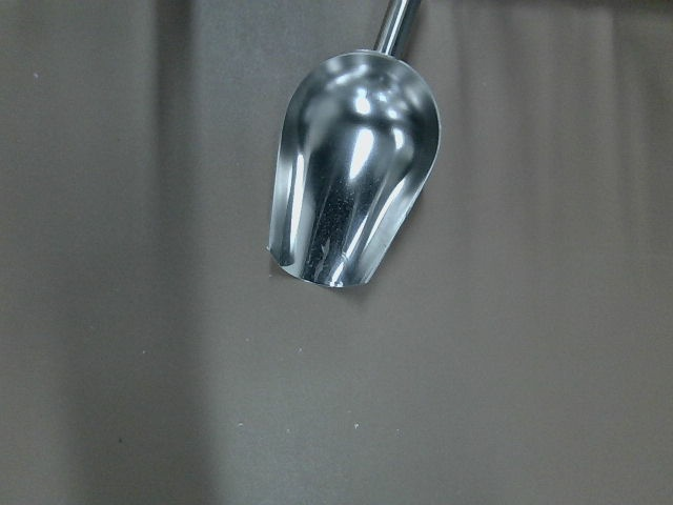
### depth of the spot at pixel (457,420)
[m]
0.341 m, roughly.

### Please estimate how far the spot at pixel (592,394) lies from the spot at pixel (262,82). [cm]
32.2 cm or so.

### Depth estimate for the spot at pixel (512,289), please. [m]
Approximately 0.347 m.

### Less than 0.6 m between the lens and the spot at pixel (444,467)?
Yes

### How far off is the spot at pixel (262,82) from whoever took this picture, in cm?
Around 32.8 cm.

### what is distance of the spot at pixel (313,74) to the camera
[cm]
The camera is 29.2 cm from the spot at pixel (313,74).

